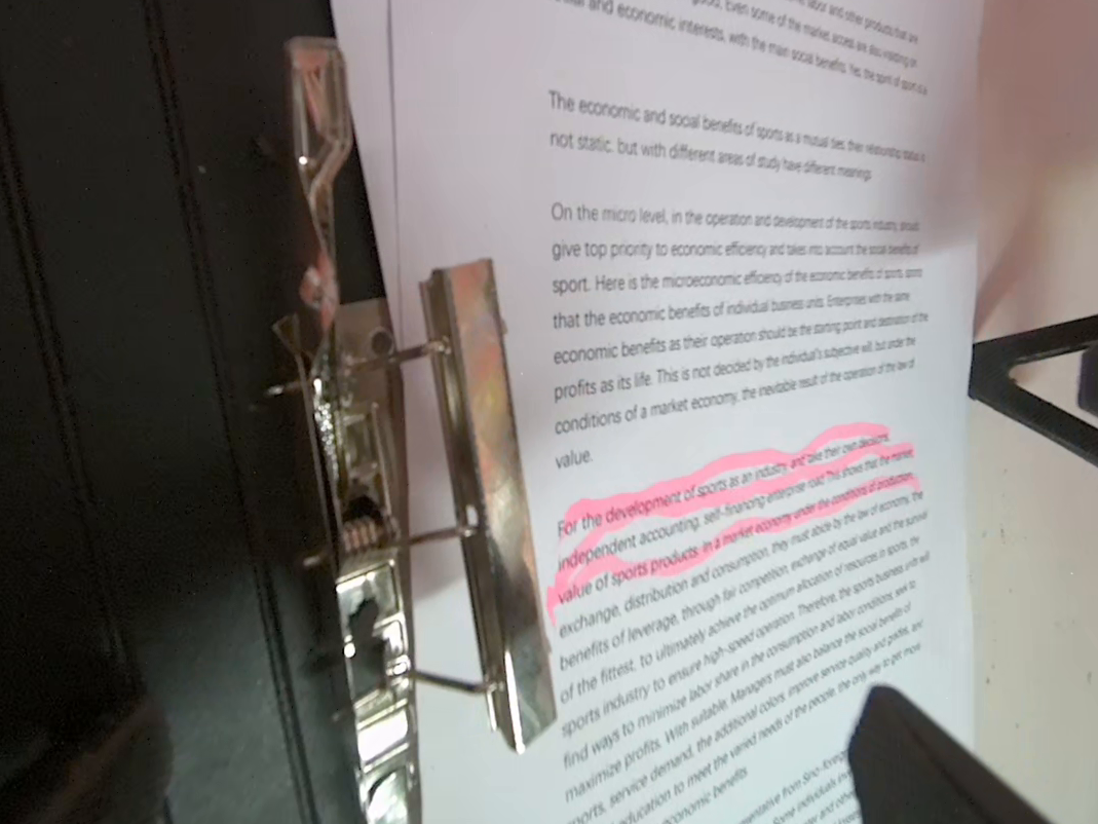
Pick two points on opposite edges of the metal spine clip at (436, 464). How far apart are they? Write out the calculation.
Physical size ~ 3.2 cm
Edge pixels: (319, 482), (518, 453)
Size in pixels = sqrt((518 - 319)**2 + (482 - 453)**2) = 201 px
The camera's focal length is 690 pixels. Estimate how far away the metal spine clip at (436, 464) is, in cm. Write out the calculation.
Depth = focal length * physical size / size in pixels = 690 * 3.2 / 201 = 11.0 cm
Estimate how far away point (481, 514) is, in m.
0.102
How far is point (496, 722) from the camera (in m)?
0.109
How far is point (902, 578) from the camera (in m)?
0.223
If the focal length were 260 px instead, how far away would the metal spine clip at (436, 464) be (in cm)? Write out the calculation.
Depth = focal length * physical size / size in pixels = 260 * 3.2 / 201 = 4.1 cm
